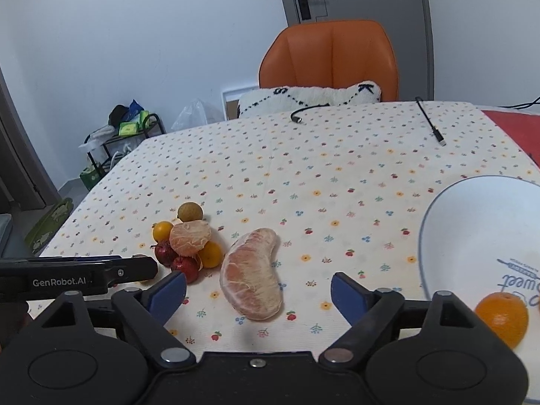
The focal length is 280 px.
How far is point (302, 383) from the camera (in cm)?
4.9
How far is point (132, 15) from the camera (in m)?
1.376
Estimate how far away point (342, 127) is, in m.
0.413
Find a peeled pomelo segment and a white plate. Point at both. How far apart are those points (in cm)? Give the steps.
Peeled pomelo segment: at (250, 288), depth ≈ 19.7 cm
White plate: at (484, 229), depth ≈ 18.3 cm
Offset in the image plane ≈ 20.7 cm
Depth offset = 19.7 - 18.3 = 1.4 cm
Distance = √(offset in the image plane² + depth offset²) = √(20.7² + 1.4²) = 20.7 cm
